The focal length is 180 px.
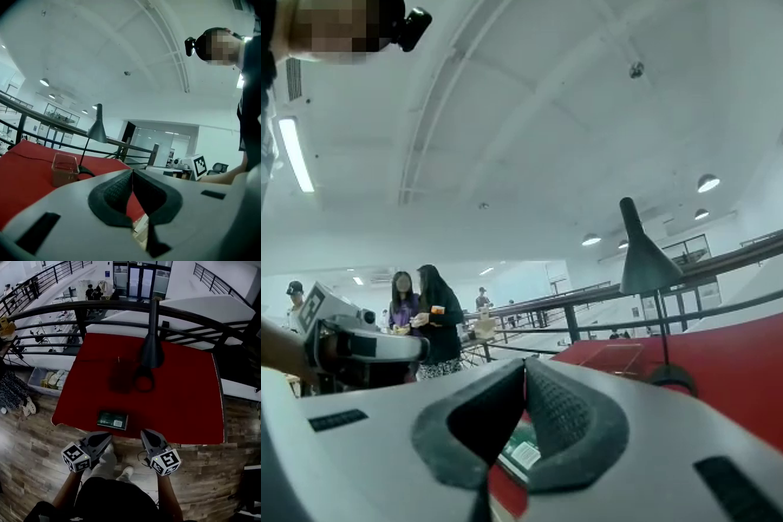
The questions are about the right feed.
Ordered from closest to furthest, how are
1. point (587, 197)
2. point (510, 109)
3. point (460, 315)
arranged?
1. point (460, 315)
2. point (510, 109)
3. point (587, 197)

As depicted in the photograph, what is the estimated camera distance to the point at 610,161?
3714 mm

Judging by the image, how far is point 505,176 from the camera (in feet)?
12.632

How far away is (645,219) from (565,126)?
16.748 feet

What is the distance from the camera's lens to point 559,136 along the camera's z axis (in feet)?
9.838

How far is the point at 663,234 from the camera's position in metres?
5.625

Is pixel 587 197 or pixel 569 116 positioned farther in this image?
pixel 587 197

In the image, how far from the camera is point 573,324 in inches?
45.94

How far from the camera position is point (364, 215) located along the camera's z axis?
3104mm

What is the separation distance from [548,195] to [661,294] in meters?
6.788

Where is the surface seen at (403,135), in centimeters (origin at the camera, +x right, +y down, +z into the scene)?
(-166.5, -180.1, 198.5)

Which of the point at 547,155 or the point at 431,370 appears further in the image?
the point at 547,155

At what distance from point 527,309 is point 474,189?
3377mm

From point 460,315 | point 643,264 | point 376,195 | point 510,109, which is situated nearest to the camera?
point 643,264

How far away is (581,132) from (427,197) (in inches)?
137.56

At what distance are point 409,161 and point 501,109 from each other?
1.641 metres

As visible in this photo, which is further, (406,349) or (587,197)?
(587,197)

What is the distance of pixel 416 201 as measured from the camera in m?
3.630

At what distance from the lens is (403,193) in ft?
10.237

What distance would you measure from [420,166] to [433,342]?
292.7 cm

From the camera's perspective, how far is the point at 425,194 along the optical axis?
3.648 m

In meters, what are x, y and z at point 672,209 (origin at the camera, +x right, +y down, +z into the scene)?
(5.608, -2.006, 5.428)

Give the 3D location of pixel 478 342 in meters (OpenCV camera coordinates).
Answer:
(-0.500, 0.942, 1.902)
